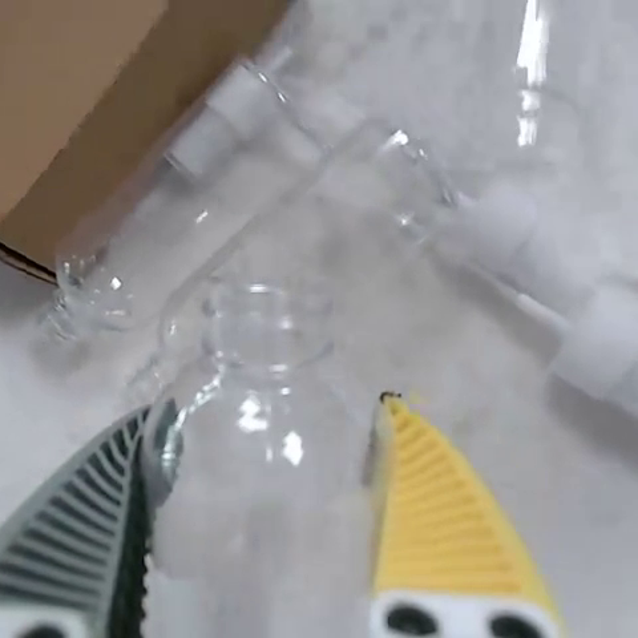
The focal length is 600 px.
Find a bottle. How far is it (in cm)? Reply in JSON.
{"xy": [263, 477], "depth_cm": 9.8}
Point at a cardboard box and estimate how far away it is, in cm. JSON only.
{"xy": [19, 106], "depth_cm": 26.7}
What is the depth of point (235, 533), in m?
0.097
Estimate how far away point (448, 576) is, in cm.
8.2
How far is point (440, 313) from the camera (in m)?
0.188
